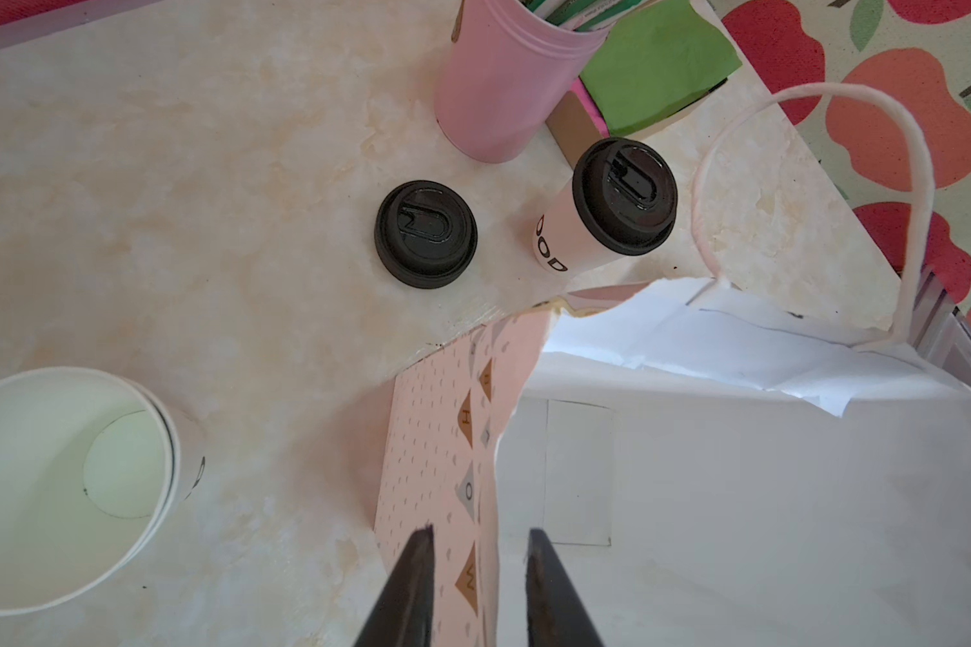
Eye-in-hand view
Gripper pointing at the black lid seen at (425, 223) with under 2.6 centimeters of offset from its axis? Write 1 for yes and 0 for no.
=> 0
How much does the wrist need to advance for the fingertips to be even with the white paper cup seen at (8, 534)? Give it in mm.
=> Estimated 69 millimeters.
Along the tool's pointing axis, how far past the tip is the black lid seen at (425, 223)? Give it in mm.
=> Around 293 millimeters to go.
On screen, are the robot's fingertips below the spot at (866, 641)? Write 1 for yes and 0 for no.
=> 0.
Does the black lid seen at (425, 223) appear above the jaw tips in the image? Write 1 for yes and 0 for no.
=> 1.
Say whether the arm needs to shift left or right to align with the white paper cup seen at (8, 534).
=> Left, as far as I can tell.
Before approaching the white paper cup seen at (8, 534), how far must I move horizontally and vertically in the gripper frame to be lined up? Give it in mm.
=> Shift 215 millimeters to the left and 90 millimeters down.
